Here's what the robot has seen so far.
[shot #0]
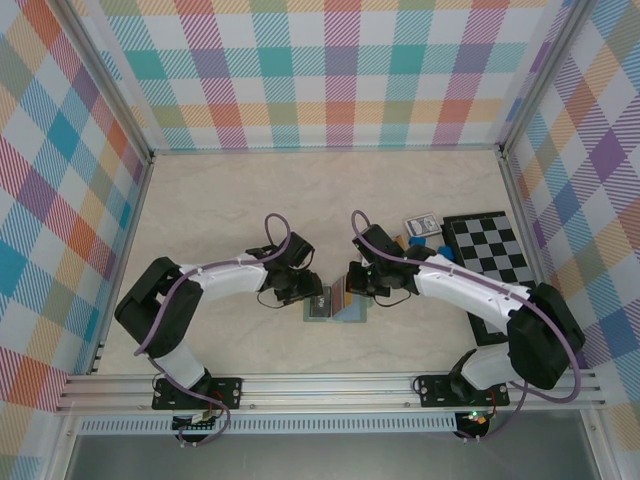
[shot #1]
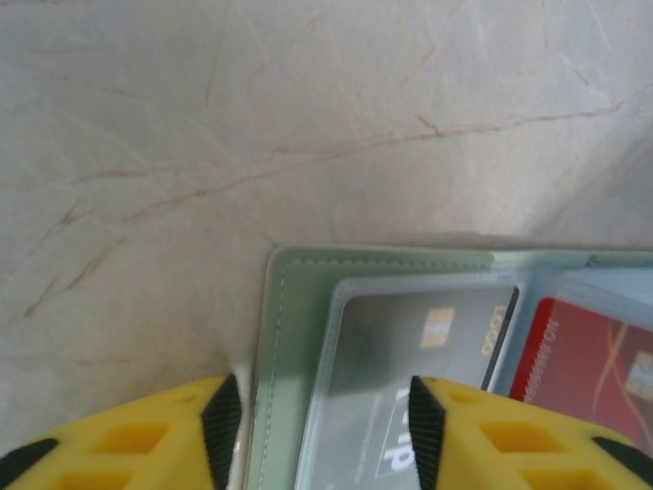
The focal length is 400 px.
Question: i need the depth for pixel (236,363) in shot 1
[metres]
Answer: roughly 0.091 metres

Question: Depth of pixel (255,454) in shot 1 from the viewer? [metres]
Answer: roughly 0.102 metres

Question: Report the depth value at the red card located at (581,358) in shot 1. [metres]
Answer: roughly 0.103 metres

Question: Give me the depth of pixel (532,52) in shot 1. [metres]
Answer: roughly 0.093 metres

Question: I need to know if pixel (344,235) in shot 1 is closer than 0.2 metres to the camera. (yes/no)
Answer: yes

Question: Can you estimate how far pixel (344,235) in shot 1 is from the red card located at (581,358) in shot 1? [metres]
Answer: roughly 0.071 metres

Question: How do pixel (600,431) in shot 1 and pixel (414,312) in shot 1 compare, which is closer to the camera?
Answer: pixel (600,431) in shot 1

